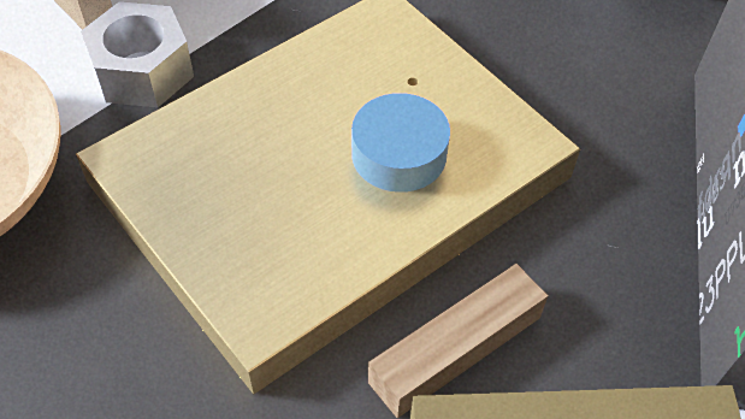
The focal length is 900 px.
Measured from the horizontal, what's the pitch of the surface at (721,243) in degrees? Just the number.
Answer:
90
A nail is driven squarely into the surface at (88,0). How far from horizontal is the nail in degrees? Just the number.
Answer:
0
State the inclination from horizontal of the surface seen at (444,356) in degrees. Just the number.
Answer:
1
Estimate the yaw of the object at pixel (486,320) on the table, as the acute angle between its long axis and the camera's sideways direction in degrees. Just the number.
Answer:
37
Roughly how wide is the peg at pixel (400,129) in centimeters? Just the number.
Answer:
3.6
